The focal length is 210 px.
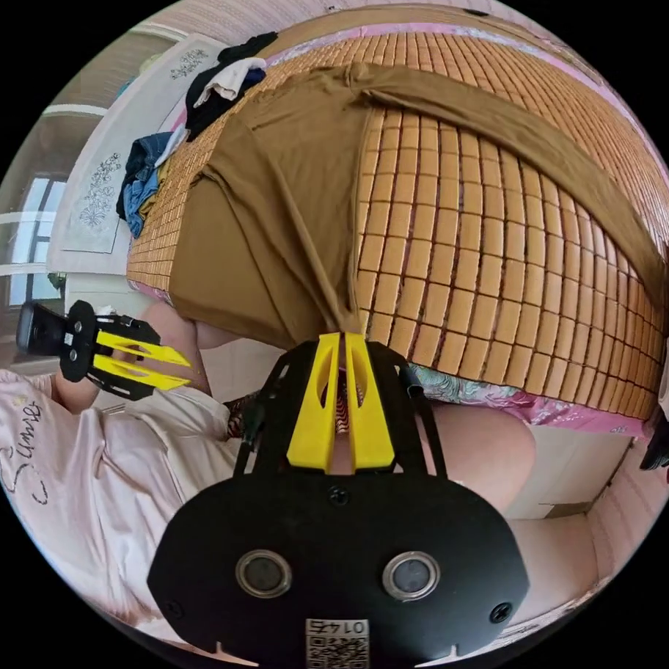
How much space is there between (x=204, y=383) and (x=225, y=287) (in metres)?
0.26

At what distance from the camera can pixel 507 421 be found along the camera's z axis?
6.46 inches

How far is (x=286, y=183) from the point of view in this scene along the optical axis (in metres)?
0.23

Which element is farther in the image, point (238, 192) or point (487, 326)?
point (238, 192)

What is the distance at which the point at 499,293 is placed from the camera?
15.1 centimetres

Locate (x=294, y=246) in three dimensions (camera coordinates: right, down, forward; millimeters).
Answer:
(-49, -106, 235)

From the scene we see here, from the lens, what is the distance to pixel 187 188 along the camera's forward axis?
0.39 metres

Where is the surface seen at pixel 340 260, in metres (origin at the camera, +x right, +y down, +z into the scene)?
(0.007, -0.079, 0.214)

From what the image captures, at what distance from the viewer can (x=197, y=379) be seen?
1.304ft

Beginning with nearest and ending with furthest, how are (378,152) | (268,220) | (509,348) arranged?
(509,348), (378,152), (268,220)

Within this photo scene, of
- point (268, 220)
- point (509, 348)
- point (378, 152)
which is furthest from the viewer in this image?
point (268, 220)

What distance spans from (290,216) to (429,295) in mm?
189

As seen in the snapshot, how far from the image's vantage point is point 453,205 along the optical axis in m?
0.16

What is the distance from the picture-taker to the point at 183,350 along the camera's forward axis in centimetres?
40.7

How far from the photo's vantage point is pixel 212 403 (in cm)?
34.3

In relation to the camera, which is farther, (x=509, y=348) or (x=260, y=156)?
(x=260, y=156)

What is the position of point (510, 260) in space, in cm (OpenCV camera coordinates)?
(16.6, -7.1, 14.4)

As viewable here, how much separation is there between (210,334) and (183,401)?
258 mm

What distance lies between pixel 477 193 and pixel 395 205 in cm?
9.0

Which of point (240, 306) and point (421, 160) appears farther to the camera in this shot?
point (240, 306)

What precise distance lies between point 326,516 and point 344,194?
27.2 centimetres

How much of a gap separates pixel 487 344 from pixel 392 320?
95mm

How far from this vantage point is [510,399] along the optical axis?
0.15m
